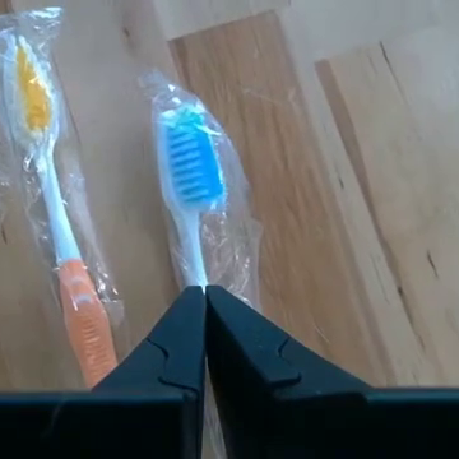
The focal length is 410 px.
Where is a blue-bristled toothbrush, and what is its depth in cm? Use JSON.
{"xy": [191, 179], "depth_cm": 12.3}
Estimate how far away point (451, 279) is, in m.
0.130
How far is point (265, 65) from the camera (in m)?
0.134
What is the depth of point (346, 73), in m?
0.135
